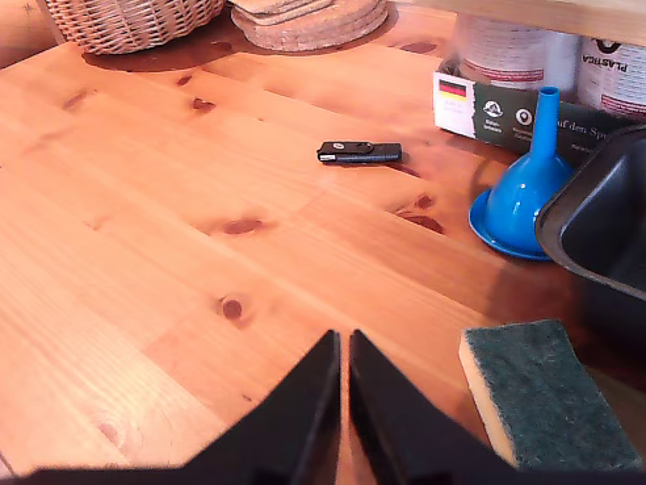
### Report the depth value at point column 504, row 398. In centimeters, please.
28.4 cm

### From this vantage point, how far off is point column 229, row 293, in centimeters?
41.0 cm

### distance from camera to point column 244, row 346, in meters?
0.372 m

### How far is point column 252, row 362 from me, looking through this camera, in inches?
14.2 in

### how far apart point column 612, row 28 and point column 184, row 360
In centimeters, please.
31.6 cm

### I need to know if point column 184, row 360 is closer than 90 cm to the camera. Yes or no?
yes

